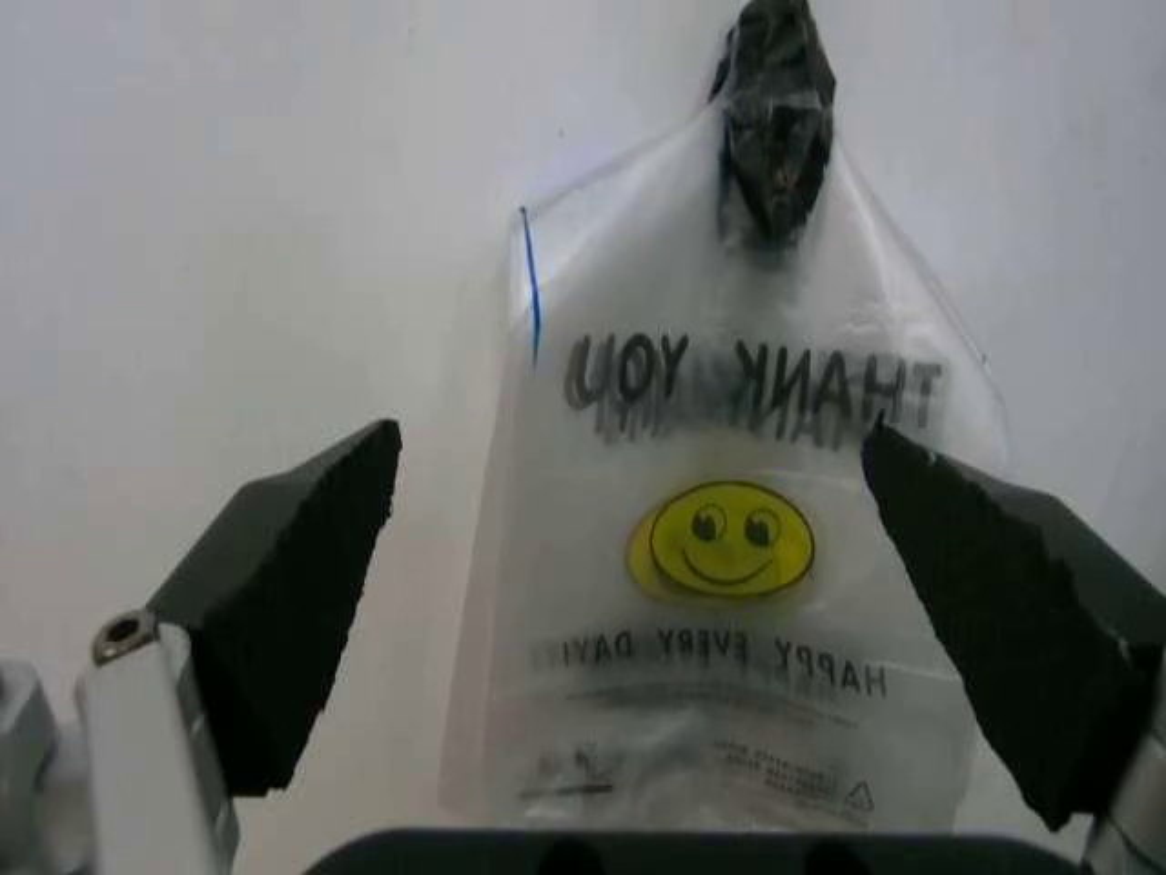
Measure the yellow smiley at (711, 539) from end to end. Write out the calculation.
Real size ≈ 11.9 cm
Edges: (630, 542), (810, 537)
Size in pixels = √((810 − 630)² + (542 − 537)²) = 180 px
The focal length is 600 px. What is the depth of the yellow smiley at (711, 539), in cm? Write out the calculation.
Distance from the camera = focal length × real size / size in pixels = 600 × 11.9 / 180 = 39.7 cm
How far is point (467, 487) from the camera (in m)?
0.384
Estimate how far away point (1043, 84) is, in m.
0.414
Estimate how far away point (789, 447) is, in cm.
38.2
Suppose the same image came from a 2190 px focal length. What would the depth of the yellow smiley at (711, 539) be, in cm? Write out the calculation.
Distance from the camera = focal length × real size / size in pixels = 2190 × 11.9 / 180 = 144.8 cm
